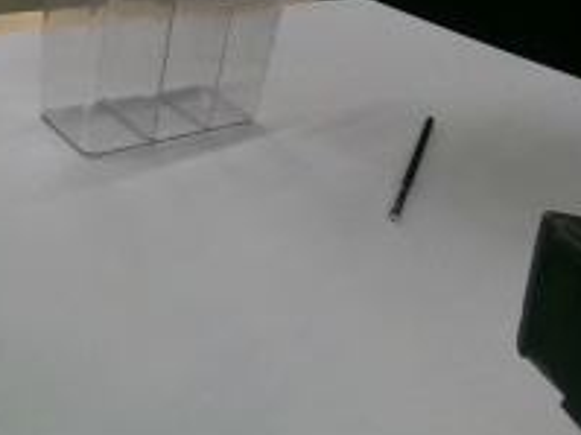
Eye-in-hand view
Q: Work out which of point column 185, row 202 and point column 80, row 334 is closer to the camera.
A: point column 80, row 334
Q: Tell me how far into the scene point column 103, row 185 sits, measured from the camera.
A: 30.6 cm
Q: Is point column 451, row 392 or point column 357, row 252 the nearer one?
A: point column 451, row 392
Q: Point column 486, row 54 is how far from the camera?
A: 64.7 cm
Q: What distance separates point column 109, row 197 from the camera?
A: 30.0 cm
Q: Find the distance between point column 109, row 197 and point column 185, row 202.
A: 3.8 cm
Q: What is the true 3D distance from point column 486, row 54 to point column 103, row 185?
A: 46.0 cm
